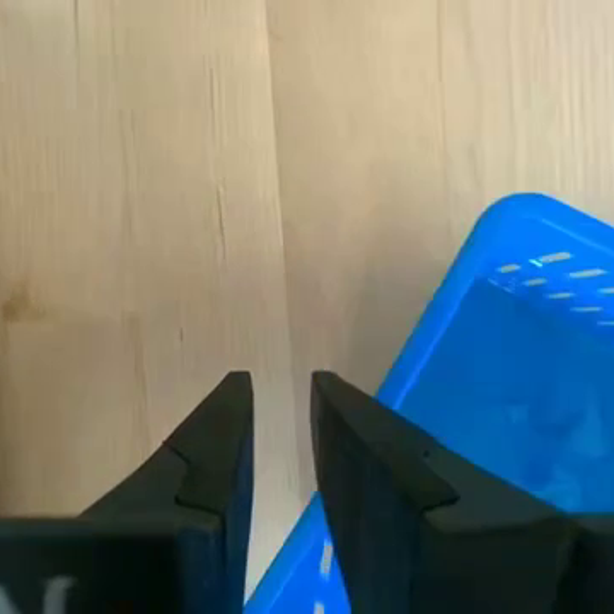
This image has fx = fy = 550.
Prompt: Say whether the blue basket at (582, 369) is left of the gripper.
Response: No

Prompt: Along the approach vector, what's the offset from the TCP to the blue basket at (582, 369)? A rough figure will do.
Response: The blue basket at (582, 369): 3 centimetres.

